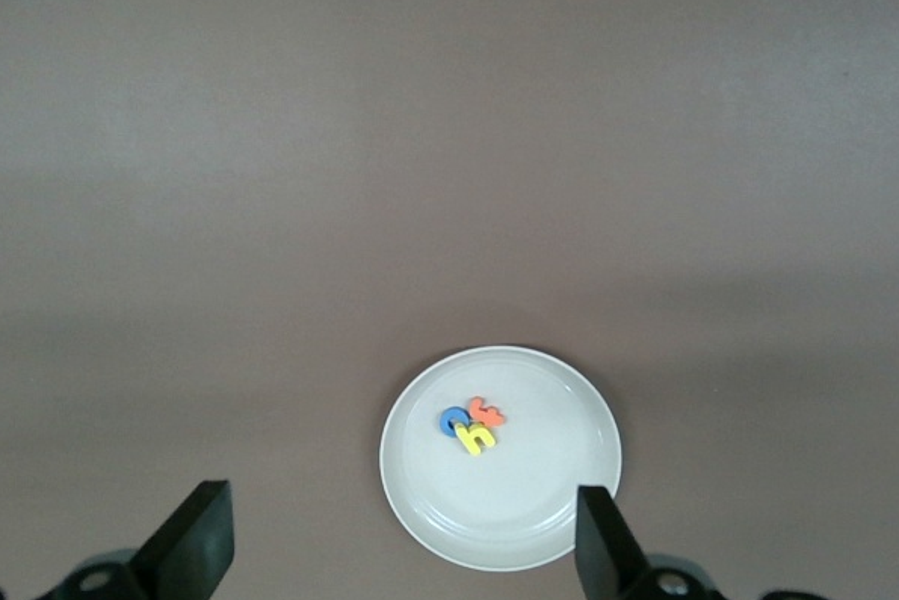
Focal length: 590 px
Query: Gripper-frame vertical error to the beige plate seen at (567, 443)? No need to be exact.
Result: Move 11 cm down.
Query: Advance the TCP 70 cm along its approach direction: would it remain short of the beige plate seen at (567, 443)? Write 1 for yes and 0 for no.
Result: 0
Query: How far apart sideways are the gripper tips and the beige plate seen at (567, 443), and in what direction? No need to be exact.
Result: Roughly 12 cm to the right.
